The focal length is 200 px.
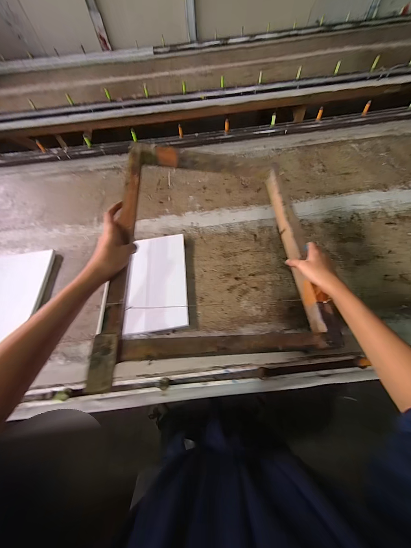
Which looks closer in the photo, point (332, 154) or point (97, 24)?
point (332, 154)

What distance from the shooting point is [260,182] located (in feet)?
2.277

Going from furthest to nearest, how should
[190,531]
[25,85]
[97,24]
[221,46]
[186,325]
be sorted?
[97,24] → [221,46] → [25,85] → [186,325] → [190,531]

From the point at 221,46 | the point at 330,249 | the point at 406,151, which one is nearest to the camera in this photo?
the point at 330,249

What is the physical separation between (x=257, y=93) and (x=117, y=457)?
1.863 metres

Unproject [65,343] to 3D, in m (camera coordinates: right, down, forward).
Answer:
(-0.323, 0.161, 0.456)

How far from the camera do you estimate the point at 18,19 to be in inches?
59.27

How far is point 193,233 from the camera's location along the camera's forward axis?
603mm

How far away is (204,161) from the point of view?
0.523 metres

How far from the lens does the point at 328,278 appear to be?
0.361 m

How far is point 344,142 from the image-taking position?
0.777 m

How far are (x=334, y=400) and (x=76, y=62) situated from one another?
2.755 metres

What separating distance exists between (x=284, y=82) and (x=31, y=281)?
4.676 feet

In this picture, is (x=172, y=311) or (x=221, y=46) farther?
(x=221, y=46)

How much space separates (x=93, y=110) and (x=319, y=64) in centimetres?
127.6

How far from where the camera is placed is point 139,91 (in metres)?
1.098

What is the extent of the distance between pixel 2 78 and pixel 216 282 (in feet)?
6.753

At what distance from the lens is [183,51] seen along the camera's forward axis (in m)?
1.451

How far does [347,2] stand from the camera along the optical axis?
4.896ft

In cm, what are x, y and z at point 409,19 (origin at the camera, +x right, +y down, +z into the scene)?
(142.6, -178.1, 138.0)

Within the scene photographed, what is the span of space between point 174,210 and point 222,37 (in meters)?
1.682

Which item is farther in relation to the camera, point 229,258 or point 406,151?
point 406,151

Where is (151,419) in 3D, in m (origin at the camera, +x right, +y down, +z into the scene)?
(-0.280, 0.750, 1.017)
